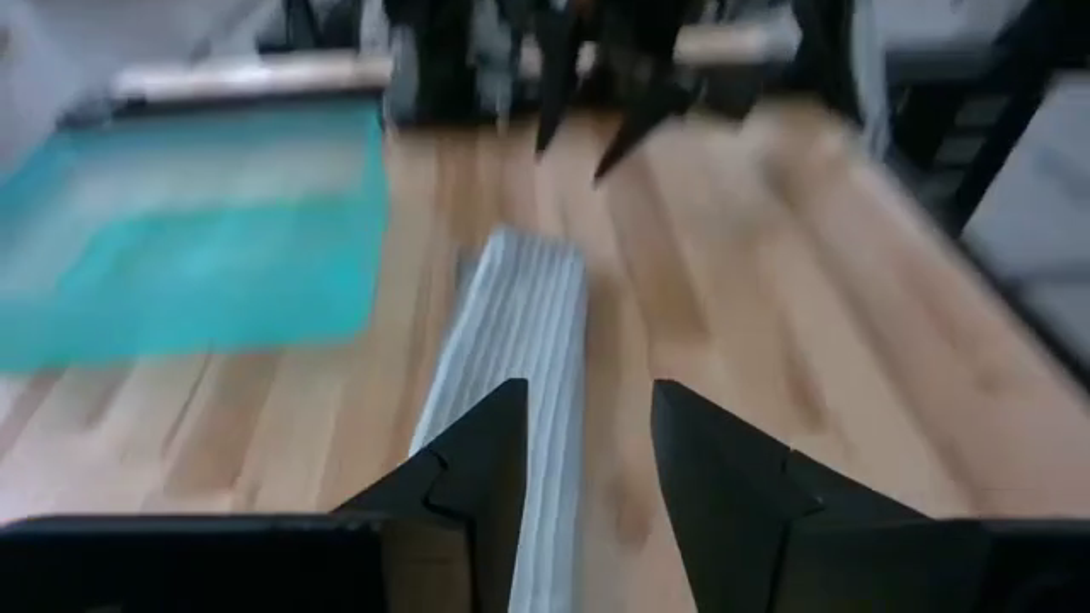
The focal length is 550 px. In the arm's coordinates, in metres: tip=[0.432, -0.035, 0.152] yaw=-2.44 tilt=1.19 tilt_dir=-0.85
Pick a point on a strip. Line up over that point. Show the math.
Strip: at (518, 324)
Where the gripper would land: below the picture
Error right in the picture ≈ -0.036 m
Error up in the picture ≈ 0.171 m
Picture right, in the arm's axes = (cos(yaw), sin(yaw)) = (cos(-2.44), sin(-2.44)) = (-0.764, -0.645)
Picture up, in the arm's axes = (-sin(yaw), cos(yaw)) = (0.645, -0.764)
Move = error right × picture right + error up × picture up = -0.036 × (-0.764, -0.645) + 0.171 × (0.645, -0.764) = (0.138, -0.107) m
New position = tip + move = (0.432, -0.035) + (0.138, -0.107) = (0.570, -0.142) m
Length of the move = √(0.138² + (-0.107)²) = 0.175 m
Already lined up (within 0.02 m)? 0.175 ≥ 0.02, so no
